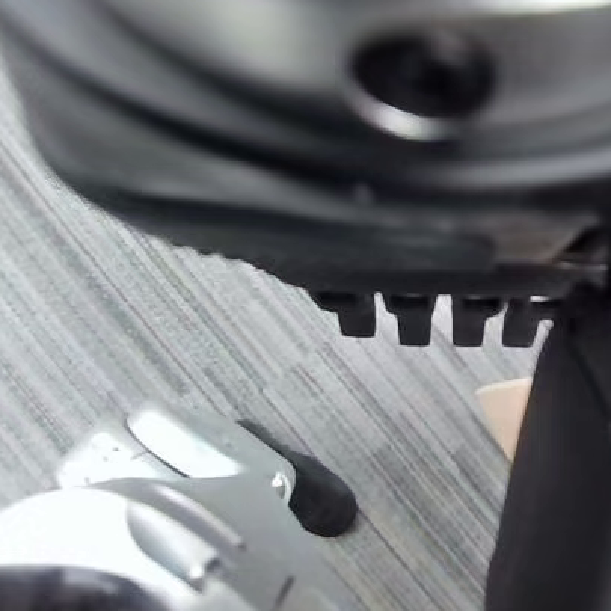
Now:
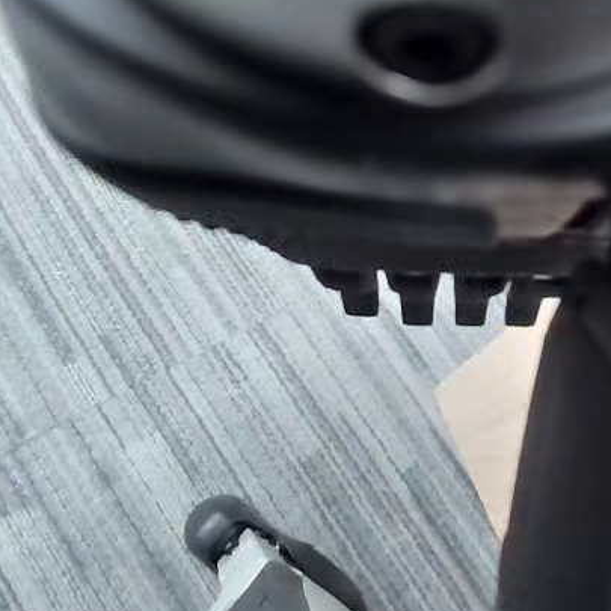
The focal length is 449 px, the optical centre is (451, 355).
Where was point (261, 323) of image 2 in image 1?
[327, 342]
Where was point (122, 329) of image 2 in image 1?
[219, 361]
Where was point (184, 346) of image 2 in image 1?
[270, 369]
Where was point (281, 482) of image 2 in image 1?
[360, 470]
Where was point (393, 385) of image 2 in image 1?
[439, 383]
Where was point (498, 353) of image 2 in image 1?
hidden
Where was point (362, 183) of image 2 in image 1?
moved
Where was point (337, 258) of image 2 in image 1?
on the gripper
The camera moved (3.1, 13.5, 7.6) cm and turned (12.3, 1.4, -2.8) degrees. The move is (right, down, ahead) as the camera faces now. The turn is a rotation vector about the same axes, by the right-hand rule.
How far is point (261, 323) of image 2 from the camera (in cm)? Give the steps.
Same point in image 1: (327, 342)
Lens distortion: small
With the camera's turn undone = (327, 342) rotated by (-12.3, -1.4, 2.8) degrees = (311, 433)
Parallax in y = 433 - 323 = 110 px
Pixels from centre = 433 - 355 = 78 px
Depth = (focal length * move down - pixels from centre * move ahead) / parallax = (449 * 13.5 - 78 * 7.6) / 110 = (6061.5 - 592.8) / 110 = 5468.7 / 110 = 49.7 cm
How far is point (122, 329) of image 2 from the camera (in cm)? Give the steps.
Same point in image 1: (219, 361)
Lens distortion: small
With the camera's turn undone = (219, 361) rotated by (-12.3, -1.4, 2.8) degrees = (197, 448)
Parallax in y = 448 - 329 = 119 px
Pixels from centre = 448 - 355 = 93 px
Depth = (focal length * move down - pixels from centre * move ahead) / parallax = (449 * 13.5 - 93 * 7.6) / 119 = (6061.5 - 706.8) / 119 = 5354.7 / 119 = 45.0 cm
